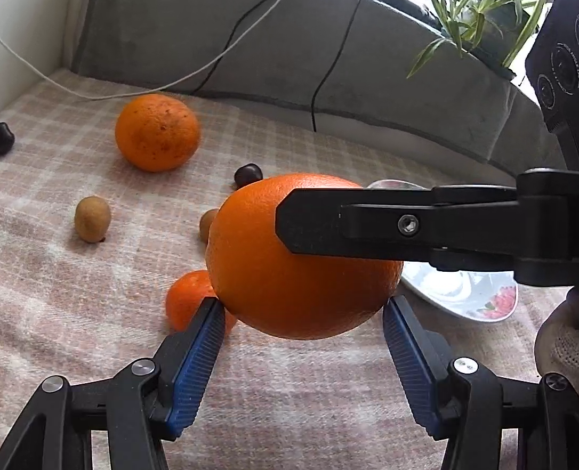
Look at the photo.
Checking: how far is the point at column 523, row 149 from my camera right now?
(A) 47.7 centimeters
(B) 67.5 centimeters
(A) 47.7 centimeters
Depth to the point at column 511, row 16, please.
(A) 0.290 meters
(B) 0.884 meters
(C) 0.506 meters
(A) 0.290 meters
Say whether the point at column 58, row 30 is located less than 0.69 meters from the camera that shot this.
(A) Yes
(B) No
(A) Yes
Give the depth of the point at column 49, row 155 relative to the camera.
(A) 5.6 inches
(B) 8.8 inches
(B) 8.8 inches
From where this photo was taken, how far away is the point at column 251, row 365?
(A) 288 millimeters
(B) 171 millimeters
(B) 171 millimeters
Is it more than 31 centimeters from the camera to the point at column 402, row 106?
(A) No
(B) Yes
(B) Yes
